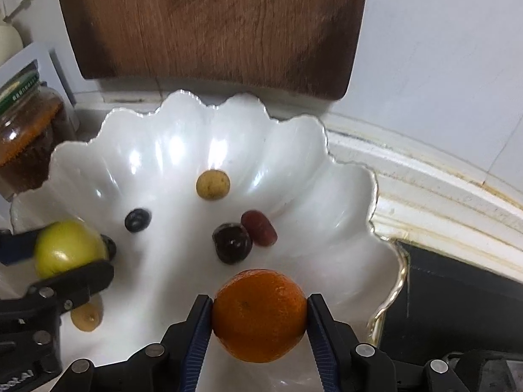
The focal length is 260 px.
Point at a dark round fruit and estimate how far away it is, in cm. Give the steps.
Position in the image: (232, 242)
Endpoints: (224, 223), (240, 261)
Size in the image = sqrt((240 - 224)^2 + (261 - 223)^2) = 41 px
True size: about 2.8 cm
Depth = focal length * true size / size in the image = 260 * 2.8 / 41 = 17.8 cm
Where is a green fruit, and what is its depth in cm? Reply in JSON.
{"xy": [65, 245], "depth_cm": 11.5}
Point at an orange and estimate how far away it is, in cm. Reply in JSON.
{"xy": [260, 306], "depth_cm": 10.3}
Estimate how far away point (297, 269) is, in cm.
18.0
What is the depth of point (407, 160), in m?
0.198
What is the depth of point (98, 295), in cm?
17.4
